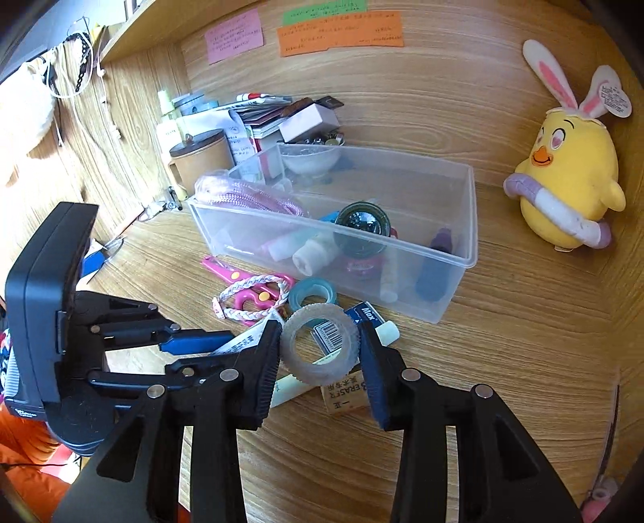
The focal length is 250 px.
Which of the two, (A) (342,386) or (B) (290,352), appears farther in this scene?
(A) (342,386)

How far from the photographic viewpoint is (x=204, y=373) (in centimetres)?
13.7

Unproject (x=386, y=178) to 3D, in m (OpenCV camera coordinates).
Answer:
(0.084, -0.107, 0.278)

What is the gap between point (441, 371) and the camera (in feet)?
0.492

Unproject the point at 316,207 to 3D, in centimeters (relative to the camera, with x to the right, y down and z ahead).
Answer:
(-0.1, -7.7, 31.6)

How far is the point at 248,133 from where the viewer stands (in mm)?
331

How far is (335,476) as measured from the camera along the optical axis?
0.364ft

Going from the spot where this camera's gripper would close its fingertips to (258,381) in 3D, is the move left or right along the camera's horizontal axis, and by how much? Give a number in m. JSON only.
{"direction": "left", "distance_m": 0.021}

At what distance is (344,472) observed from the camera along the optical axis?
0.112 meters

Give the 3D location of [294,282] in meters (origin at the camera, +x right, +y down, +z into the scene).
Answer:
(-0.021, 0.013, 0.222)

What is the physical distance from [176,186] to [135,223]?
121mm

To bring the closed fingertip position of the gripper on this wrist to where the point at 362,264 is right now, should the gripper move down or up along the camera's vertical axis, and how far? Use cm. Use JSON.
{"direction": "up", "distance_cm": 3.8}

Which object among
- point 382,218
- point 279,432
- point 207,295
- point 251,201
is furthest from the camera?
point 207,295

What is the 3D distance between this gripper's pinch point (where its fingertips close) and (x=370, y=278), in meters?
0.069

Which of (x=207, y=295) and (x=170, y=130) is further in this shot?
(x=170, y=130)

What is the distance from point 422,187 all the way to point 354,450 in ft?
0.881

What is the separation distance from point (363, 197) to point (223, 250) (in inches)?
7.46

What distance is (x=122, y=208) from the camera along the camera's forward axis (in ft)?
1.241

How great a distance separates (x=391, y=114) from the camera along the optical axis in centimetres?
32.3

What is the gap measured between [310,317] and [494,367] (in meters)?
0.148

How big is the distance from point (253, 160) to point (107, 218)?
33.9 centimetres

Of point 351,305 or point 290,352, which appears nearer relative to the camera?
point 290,352

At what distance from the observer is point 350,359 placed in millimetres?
109

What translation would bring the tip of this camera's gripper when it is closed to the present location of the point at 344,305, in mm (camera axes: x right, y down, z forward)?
(22, -4, 77)

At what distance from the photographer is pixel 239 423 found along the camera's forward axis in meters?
0.063

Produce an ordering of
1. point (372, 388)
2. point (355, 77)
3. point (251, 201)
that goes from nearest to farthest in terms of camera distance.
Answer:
point (372, 388) → point (251, 201) → point (355, 77)

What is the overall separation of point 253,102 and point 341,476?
0.434 m
